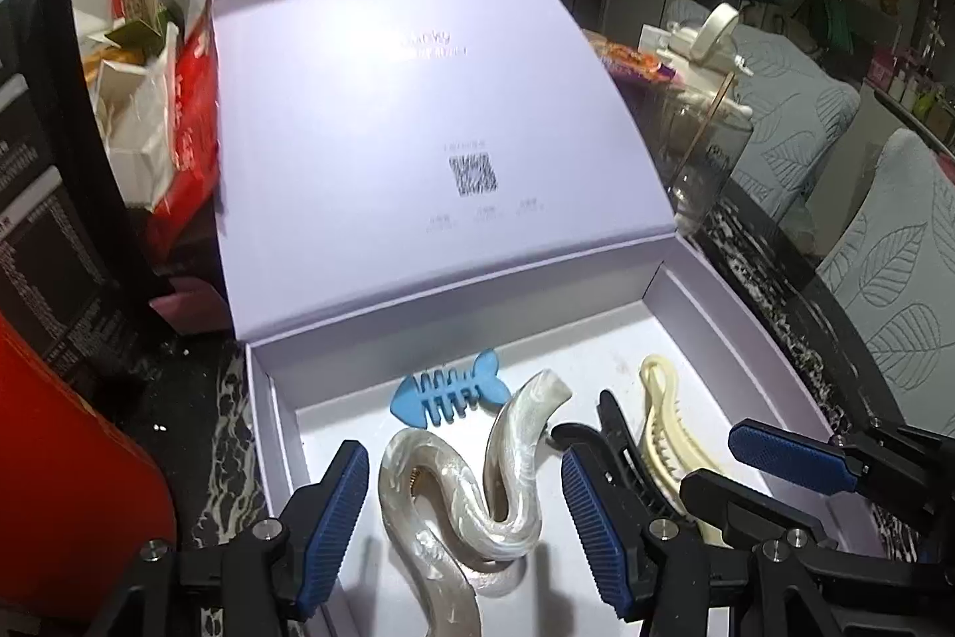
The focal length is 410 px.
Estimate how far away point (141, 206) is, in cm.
15.4
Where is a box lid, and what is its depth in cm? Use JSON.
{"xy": [396, 125], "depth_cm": 16.2}
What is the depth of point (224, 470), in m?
0.17
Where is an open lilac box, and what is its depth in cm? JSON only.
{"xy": [738, 318], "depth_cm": 17.3}
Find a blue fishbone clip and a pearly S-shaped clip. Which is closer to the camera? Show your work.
Blue fishbone clip: pixel (450, 397), depth ~ 19.0 cm
Pearly S-shaped clip: pixel (410, 529), depth ~ 12.4 cm
Comparison: 12.4 < 19.0
Closer: pearly S-shaped clip
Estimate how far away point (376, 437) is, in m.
0.18
